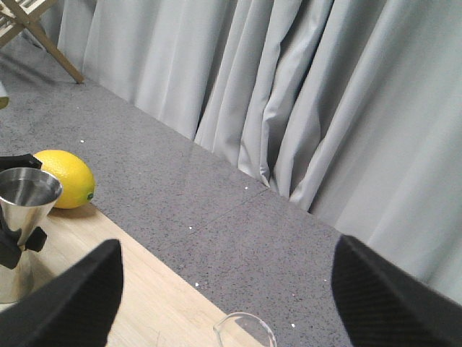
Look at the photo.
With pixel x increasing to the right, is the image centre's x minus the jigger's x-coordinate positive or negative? positive
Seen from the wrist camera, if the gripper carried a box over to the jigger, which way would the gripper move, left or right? left
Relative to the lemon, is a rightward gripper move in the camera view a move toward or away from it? away from
